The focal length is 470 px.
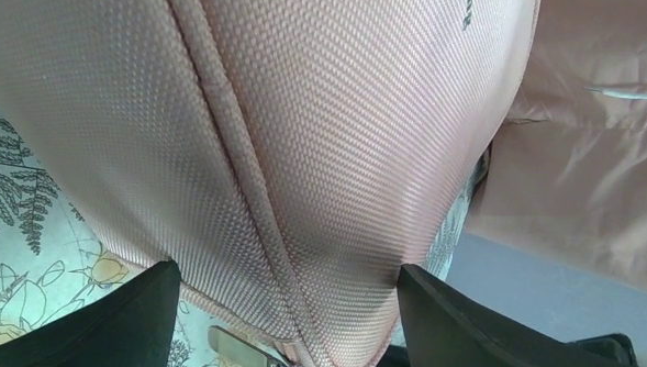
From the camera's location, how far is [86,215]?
0.490ft

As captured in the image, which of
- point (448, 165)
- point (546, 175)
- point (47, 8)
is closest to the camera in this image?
point (47, 8)

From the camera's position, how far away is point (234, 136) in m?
0.090

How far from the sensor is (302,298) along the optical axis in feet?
0.392

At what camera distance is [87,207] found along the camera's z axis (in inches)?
5.48

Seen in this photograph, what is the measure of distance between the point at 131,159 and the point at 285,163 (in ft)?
0.119

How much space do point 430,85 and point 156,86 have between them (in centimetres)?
7.4

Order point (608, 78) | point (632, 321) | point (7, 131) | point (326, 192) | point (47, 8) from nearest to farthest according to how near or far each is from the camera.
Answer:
point (47, 8) → point (326, 192) → point (7, 131) → point (608, 78) → point (632, 321)

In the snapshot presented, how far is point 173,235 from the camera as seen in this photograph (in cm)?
12.2

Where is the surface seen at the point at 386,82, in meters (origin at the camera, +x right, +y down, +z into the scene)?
(0.015, -0.024, 0.114)

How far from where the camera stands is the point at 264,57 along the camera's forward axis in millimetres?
87

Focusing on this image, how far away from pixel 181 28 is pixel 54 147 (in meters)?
0.065

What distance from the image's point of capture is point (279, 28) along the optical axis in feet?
0.286

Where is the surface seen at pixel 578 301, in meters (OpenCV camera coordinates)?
(0.361, 0.168, 0.677)

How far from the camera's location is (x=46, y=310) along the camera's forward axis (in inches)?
6.24

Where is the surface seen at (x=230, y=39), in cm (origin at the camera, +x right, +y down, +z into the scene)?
(-1.6, -2.5, 8.2)

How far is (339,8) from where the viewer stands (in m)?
0.096

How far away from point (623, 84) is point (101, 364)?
0.553 m

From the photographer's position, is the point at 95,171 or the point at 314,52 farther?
the point at 95,171

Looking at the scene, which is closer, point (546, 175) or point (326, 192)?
point (326, 192)

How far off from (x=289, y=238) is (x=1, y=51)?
76mm

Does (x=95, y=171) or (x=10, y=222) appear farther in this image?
(x=10, y=222)
